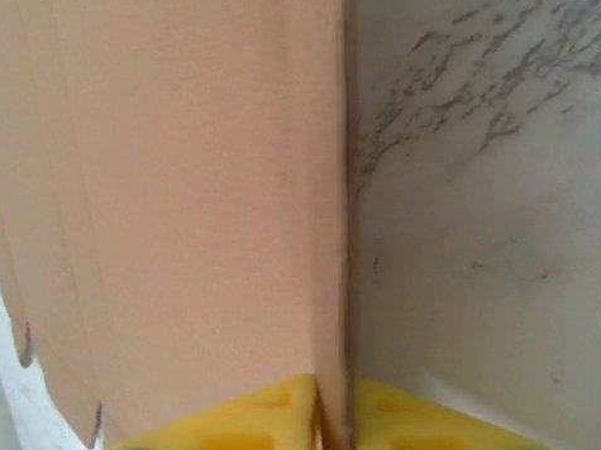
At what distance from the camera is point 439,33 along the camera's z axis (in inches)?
3.23

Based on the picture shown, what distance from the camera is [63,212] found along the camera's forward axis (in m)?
0.27

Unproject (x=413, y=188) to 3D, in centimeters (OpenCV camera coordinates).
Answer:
(2.2, -0.7, 9.4)

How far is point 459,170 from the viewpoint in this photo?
8.5 cm

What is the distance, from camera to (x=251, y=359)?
0.505 feet

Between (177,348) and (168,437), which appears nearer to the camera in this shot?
(168,437)

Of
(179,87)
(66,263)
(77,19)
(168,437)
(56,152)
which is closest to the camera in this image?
(168,437)

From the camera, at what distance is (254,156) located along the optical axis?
5.04 inches

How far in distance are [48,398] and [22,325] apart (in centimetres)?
6.9

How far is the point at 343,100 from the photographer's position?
0.10 meters

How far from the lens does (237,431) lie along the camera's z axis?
0.07 metres

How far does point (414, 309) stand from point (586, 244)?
38mm

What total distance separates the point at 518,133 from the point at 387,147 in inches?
1.06

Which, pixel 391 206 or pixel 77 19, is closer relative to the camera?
pixel 391 206

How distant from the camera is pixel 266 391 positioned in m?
0.08

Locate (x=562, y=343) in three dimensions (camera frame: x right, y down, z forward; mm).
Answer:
(43, 19, 79)

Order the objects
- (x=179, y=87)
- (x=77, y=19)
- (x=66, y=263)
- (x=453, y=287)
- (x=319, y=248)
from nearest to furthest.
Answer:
1. (x=453, y=287)
2. (x=319, y=248)
3. (x=179, y=87)
4. (x=77, y=19)
5. (x=66, y=263)

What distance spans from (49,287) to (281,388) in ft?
0.97

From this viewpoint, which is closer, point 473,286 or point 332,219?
point 473,286

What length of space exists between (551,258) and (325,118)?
0.175 ft

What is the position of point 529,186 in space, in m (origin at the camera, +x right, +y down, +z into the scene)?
(0.036, -0.006, 0.077)

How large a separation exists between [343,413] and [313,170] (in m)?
0.05

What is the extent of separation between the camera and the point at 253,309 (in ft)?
0.48
